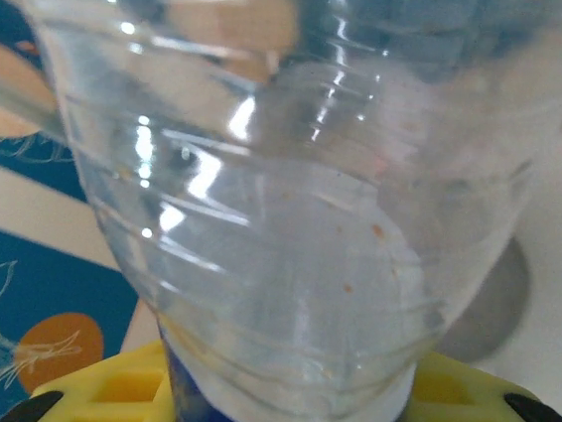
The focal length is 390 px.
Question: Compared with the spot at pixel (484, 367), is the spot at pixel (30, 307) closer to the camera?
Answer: no

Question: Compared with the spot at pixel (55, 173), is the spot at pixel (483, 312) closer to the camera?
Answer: yes

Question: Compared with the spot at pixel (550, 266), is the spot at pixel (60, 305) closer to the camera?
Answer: no

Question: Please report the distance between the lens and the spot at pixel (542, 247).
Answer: It's roughly 0.444 m from the lens.

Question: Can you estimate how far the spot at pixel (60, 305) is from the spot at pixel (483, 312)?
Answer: roughly 0.744 m

